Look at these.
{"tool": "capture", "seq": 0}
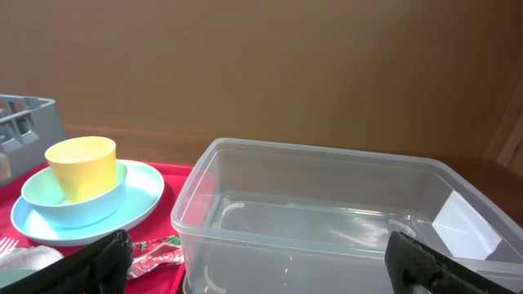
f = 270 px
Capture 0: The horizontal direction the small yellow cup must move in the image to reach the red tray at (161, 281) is right.
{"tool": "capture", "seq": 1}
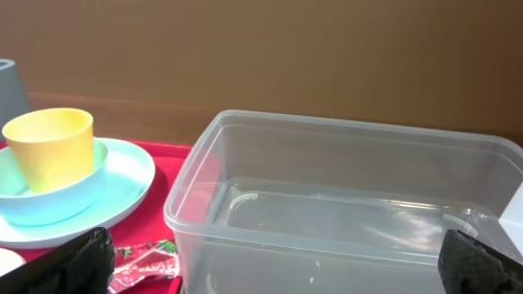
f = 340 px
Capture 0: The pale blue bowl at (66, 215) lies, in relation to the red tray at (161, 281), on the left side of it in the image.
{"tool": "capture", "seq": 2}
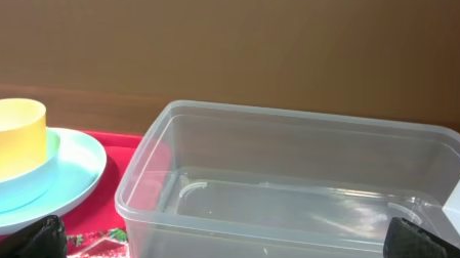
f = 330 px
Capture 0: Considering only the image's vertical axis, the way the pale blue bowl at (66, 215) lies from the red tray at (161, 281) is up.
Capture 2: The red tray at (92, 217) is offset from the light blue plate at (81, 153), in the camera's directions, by 4.9cm right, 5.4cm down and 8.6cm back.
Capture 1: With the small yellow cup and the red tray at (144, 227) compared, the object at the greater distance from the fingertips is the small yellow cup.
